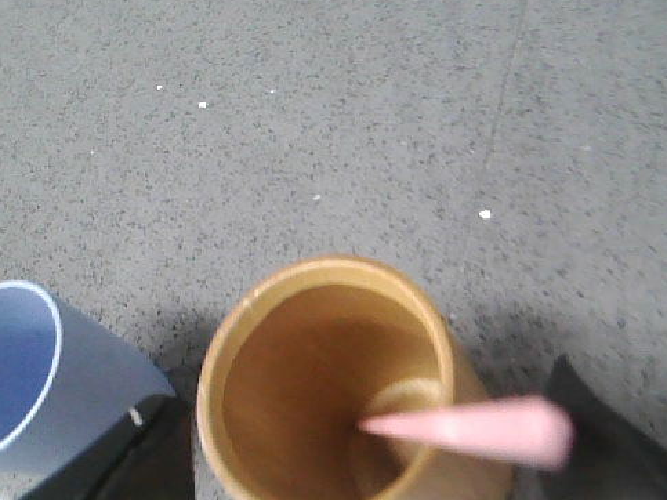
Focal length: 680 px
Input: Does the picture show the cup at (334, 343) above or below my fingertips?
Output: The cup at (334, 343) appears above the fingertips in the picture.
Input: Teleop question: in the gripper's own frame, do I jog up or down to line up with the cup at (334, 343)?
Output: It's down in the gripper's frame.
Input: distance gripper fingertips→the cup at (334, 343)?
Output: Around 14.5 cm, I'd say.
